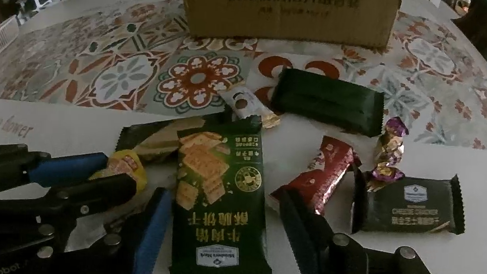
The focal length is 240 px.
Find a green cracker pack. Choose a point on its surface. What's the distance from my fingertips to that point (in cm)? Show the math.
Where the fingertips would meet: at (227, 193), depth ≈ 12.9 cm
Green cracker pack: at (219, 202), depth ≈ 11.7 cm
Forward = object depth - fingertip depth = 11.7 - 12.9 = -1.2 cm
Right of the fingertips ≈ -0.4 cm
Down from the fingertips ≈ 0.1 cm
Distance = √(forward² + right² + down²) = √((-1.2)² + (-0.4)² + 0.1²) = 1.3 cm
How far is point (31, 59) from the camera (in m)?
0.368
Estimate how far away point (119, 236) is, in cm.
7.7
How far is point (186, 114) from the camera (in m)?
0.192
